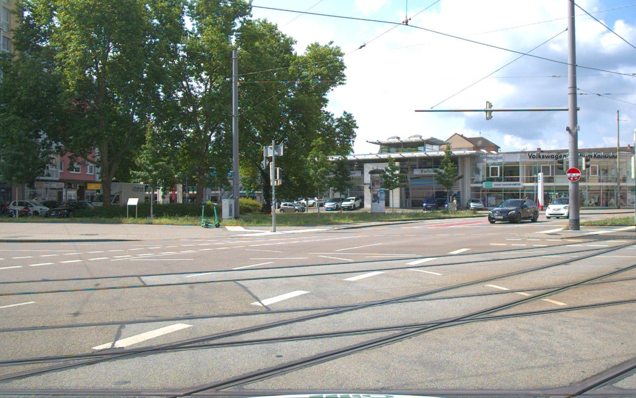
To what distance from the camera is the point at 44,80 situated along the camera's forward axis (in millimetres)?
41280

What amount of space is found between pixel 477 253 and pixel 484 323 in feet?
29.2

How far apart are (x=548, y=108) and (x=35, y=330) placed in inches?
948

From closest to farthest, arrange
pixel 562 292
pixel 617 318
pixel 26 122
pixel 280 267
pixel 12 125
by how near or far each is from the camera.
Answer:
1. pixel 617 318
2. pixel 562 292
3. pixel 280 267
4. pixel 12 125
5. pixel 26 122

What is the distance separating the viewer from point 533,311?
7161 mm

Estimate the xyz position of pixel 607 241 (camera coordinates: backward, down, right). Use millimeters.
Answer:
(-17987, 1458, 9545)

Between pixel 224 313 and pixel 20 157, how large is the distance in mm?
32802

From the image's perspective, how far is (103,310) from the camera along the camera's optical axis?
7.47 metres

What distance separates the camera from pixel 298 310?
7390 millimetres

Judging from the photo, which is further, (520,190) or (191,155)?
(520,190)

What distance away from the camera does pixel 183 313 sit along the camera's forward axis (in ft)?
23.7

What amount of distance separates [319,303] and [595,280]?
546cm

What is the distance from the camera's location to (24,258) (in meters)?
14.4

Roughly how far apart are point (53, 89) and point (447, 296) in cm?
4255

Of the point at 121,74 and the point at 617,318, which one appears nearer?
the point at 617,318

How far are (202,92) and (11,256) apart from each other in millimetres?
35246

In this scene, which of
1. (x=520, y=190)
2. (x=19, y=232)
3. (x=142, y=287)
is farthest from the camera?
(x=520, y=190)

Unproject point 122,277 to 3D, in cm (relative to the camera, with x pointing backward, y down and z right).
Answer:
(-1110, 160, -416)

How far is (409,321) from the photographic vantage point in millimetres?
6699

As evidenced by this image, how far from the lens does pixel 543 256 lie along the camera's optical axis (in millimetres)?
14028

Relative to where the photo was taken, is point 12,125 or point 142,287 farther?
point 12,125

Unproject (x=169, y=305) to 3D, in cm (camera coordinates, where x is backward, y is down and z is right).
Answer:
(-778, 153, -224)

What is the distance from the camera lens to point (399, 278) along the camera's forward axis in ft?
33.7
